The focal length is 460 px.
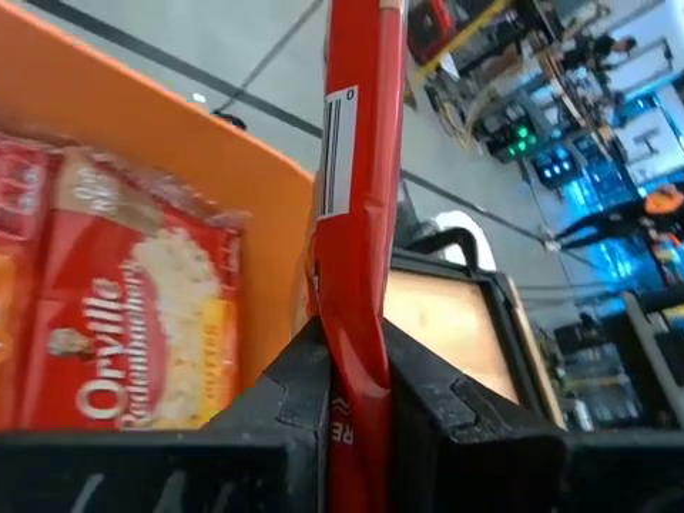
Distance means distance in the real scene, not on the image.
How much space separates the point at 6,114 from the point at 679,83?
587.6cm

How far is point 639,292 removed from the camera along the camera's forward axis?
39.44 inches

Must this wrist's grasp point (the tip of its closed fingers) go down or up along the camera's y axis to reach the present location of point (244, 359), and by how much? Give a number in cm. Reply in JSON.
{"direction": "down", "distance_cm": 3.8}

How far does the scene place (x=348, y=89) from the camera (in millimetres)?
93

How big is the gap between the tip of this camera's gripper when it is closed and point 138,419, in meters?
0.112

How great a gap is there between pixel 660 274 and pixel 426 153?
2.866 meters

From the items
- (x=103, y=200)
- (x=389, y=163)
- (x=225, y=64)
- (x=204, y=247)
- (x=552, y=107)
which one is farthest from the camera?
(x=552, y=107)

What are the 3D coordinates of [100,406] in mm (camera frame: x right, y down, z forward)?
(-89, 56, 162)

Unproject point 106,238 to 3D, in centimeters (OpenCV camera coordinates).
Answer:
(-9.5, -0.7, 17.9)

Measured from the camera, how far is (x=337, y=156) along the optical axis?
0.092 meters

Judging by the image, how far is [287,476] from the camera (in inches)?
1.41

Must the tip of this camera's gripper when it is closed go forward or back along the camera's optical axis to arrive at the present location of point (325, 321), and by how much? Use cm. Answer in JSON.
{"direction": "back", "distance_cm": 2.4}

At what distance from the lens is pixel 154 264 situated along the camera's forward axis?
197 mm

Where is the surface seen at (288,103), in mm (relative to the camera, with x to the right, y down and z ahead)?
(-253, -713, 2140)

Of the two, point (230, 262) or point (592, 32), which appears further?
point (592, 32)

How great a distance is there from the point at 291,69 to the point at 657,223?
12.806 ft

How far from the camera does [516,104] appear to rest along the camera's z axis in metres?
4.494

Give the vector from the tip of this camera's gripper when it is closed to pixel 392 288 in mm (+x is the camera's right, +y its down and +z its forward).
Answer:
(53, 15, 403)

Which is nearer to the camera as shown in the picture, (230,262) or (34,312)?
(34,312)

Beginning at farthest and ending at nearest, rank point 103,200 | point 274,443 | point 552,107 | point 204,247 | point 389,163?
point 552,107, point 204,247, point 103,200, point 389,163, point 274,443

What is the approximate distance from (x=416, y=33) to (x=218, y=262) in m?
4.241

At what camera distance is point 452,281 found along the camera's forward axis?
0.647 metres

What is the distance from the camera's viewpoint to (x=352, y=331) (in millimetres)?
84

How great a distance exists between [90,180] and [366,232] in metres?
0.143

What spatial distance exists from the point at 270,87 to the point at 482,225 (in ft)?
7.057

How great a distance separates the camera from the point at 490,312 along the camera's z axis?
71.2cm

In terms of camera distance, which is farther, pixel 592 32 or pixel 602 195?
pixel 602 195
